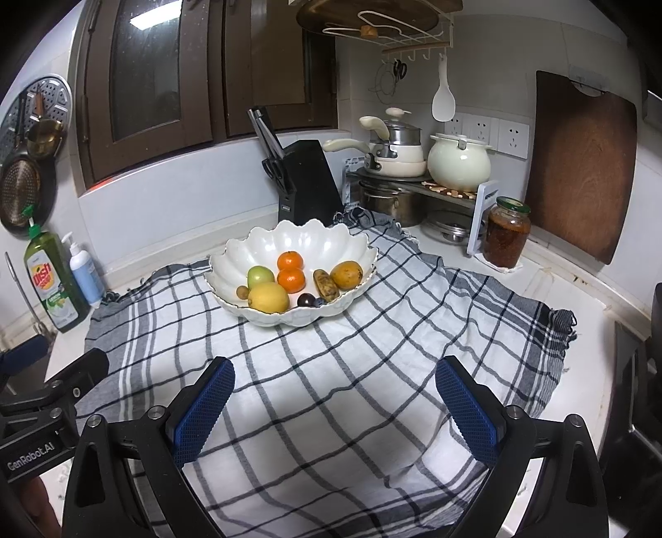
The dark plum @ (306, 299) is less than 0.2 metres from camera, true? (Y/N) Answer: N.
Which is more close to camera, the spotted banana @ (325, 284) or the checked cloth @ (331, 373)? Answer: The checked cloth.
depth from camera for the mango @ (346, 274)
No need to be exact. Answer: Around 0.39 metres.
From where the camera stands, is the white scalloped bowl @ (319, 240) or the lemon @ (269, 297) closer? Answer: The lemon.
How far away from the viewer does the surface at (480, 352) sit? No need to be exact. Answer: Around 0.31 metres.
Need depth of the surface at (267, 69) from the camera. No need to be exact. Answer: Around 0.51 metres.
